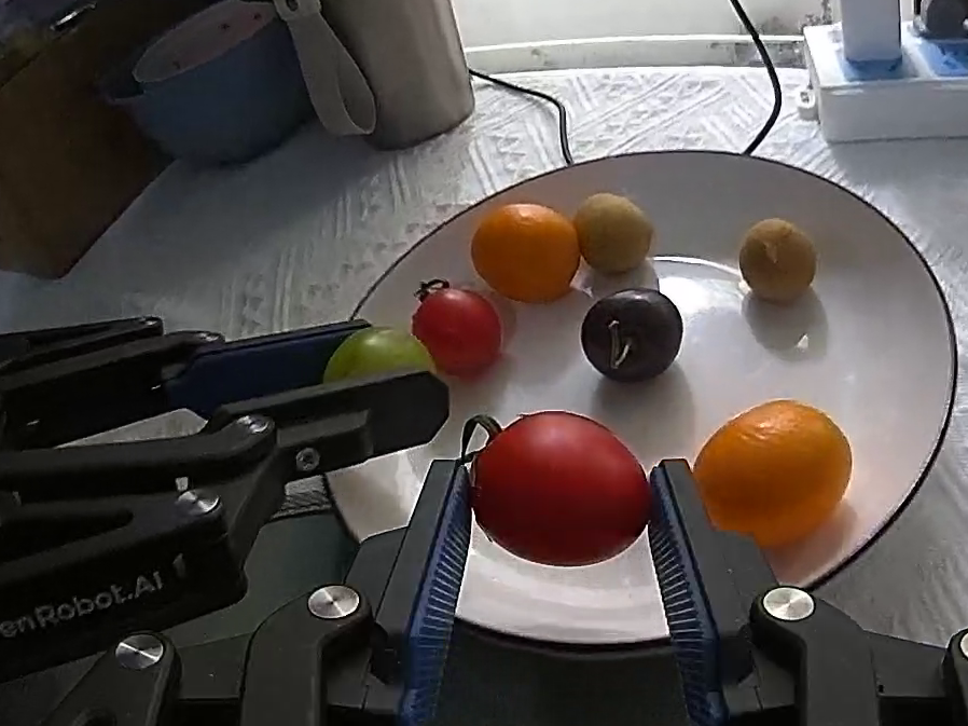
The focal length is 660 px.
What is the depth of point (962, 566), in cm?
13.2
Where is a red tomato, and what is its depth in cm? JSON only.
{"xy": [562, 489], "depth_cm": 11.1}
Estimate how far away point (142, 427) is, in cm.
23.6
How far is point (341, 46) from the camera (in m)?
0.298
